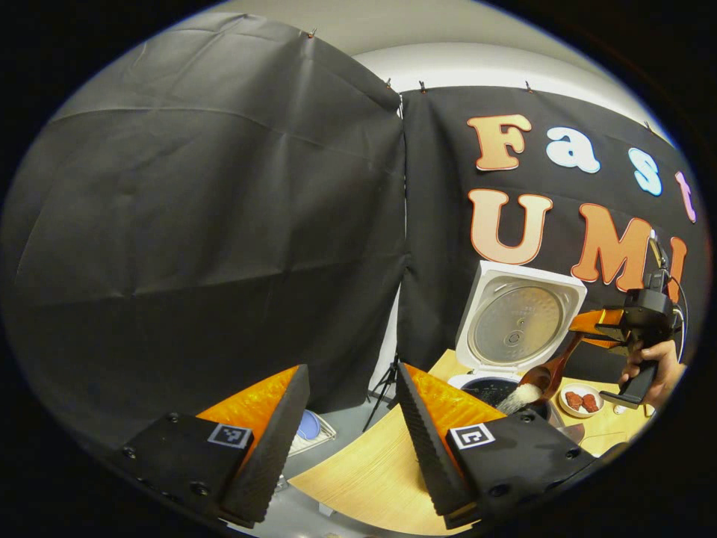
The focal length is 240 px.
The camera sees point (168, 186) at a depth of 11.4 in.
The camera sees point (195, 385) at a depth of 15.2 in.
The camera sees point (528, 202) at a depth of 28.1 in.
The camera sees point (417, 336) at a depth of 44.2 in.
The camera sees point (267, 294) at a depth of 20.4 in.
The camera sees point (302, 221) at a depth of 22.6 in.
